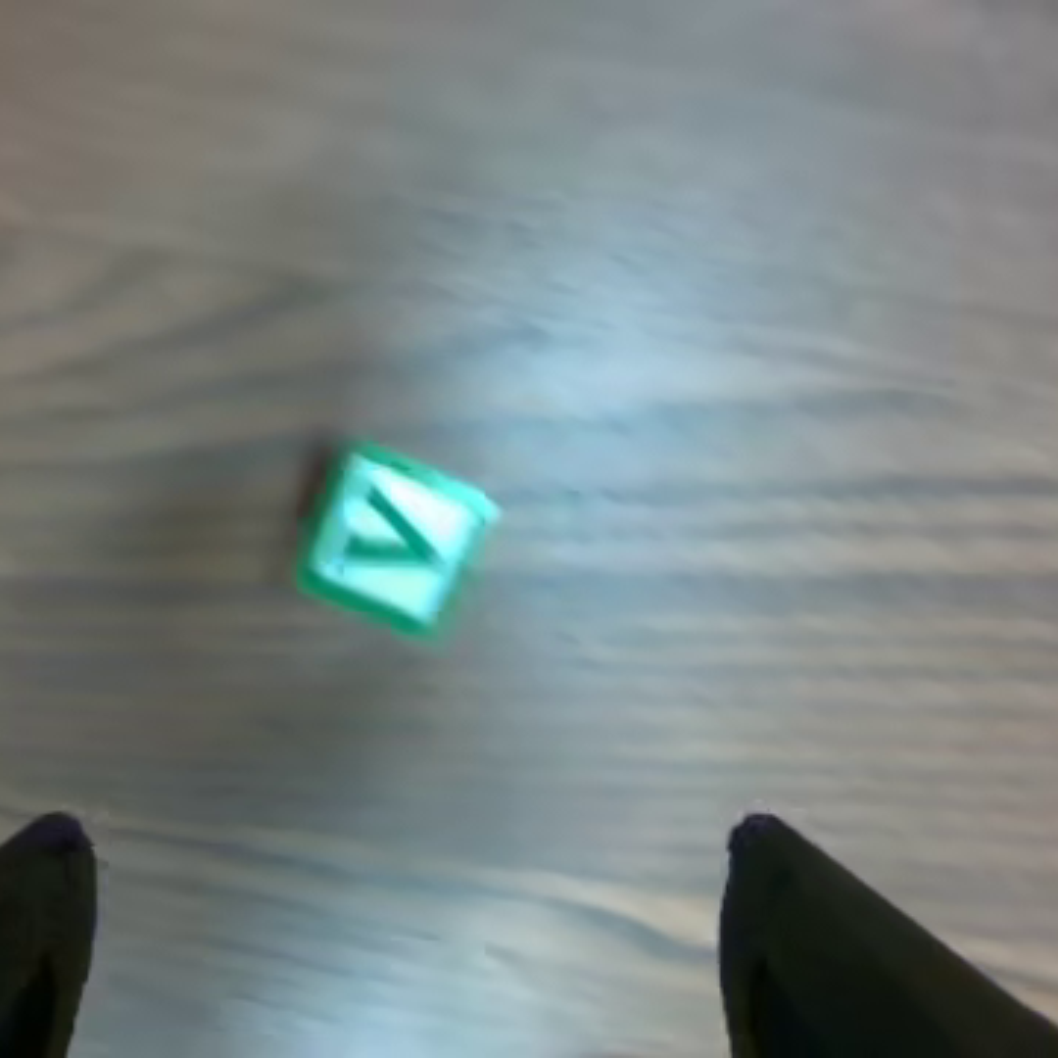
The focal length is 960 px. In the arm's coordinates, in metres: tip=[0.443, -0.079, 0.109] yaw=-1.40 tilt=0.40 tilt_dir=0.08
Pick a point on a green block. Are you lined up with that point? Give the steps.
Green block: at (398, 542)
Where the gripper would land: (369, 656)
Offset right in the image: about 0.005 m
Offset up in the image: about 0.027 m
Image right, in the arm's axes = (cos(yaw), sin(yaw)) = (cos(-1.40), sin(-1.40)) = (0.170, -0.985)
Image up, in the arm's axes = (-sin(yaw), cos(yaw)) = (0.985, 0.170)
Move = offset right * image right + offset up * image up = 0.005 * (0.170, -0.985) + 0.027 * (0.985, 0.170) = (0.027, 0.000) m
New position = tip + move = (0.443, -0.079) + (0.027, 0.000) = (0.470, -0.079) m
Distance to move = sqrt(0.027^2 + 0.000^2) = 0.027 m
Lined up (within 0.02 m)? 0.027 >= 0.02, so no
